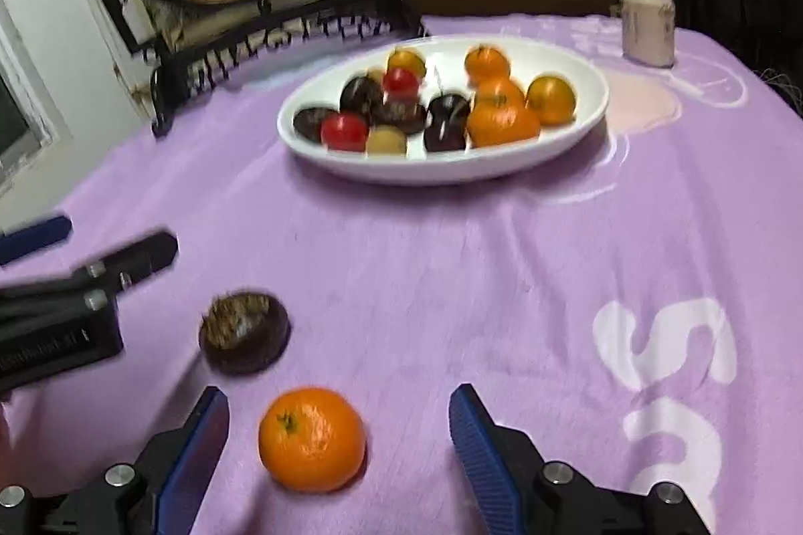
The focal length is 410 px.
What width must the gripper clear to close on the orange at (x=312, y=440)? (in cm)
3.7 cm
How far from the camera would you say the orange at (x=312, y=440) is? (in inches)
5.0 in
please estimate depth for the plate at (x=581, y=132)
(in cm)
19.0 cm
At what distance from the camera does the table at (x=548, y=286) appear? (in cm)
16.9 cm
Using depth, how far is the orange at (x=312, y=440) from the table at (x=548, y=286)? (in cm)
12.1 cm
